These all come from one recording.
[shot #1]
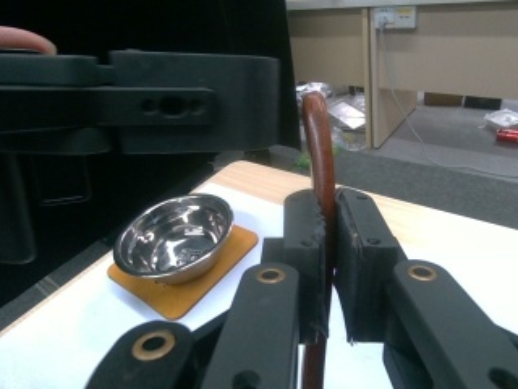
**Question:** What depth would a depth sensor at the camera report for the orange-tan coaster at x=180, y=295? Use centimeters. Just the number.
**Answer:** 38.7

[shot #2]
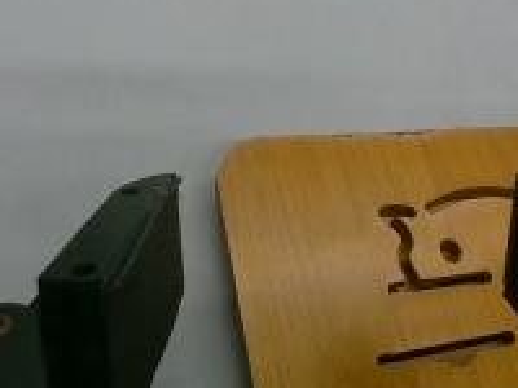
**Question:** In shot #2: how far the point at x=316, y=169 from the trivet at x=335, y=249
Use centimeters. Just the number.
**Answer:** 2.2

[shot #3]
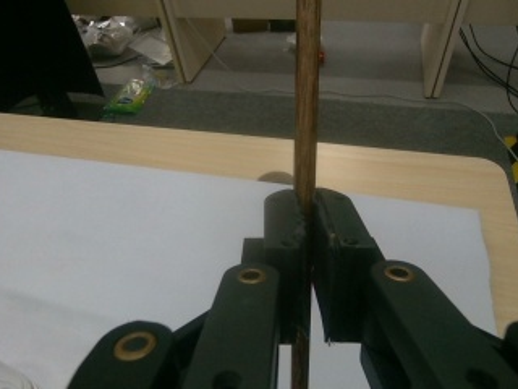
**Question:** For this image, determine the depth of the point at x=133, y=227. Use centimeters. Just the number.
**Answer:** 35.9

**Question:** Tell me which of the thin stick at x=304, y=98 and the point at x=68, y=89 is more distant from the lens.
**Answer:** point at x=68, y=89

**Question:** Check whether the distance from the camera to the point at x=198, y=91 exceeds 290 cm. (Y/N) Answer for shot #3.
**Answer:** N

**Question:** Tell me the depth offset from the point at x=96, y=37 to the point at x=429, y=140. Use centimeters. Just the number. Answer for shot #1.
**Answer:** 62.5

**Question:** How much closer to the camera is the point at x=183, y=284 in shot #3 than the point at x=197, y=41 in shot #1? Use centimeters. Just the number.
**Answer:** 107.3

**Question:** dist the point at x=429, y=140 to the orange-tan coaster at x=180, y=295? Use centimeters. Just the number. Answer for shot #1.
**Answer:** 174.0

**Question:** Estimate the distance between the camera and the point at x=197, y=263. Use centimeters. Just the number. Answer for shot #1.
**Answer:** 36.3

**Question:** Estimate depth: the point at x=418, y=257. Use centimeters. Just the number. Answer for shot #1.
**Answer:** 35.6

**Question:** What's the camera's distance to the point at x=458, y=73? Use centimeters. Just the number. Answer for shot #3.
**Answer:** 166.0

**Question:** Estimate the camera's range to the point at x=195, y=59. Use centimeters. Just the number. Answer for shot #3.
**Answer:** 186.3

